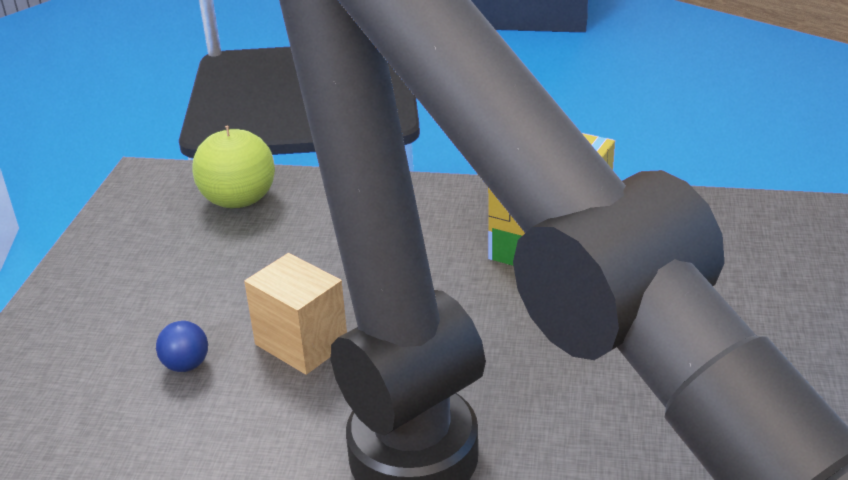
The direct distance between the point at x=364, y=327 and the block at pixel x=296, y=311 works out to 13.7cm.
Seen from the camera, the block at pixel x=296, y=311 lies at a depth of 77.1cm.
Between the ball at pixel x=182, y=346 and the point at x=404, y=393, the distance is 23.0cm.
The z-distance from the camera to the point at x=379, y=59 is 58.3cm.
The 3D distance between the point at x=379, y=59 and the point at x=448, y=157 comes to 212.7cm.
